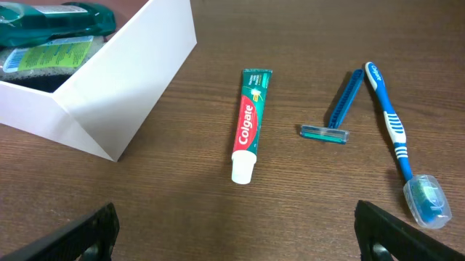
Measured along the approach axis, the fingertips are short of the toothpaste tube at x=256, y=76 by 18.9 cm.
Measured along the approach axis, the fingertips are short of the teal bottle at x=33, y=24 by 18.0 cm.
The gripper's vertical error to the teal bottle at x=33, y=24, expressed in its own frame, is 7.0 cm up.
In the gripper's forward direction, the gap from the tips to the blue toothbrush at x=425, y=196 measures 6.5 cm.
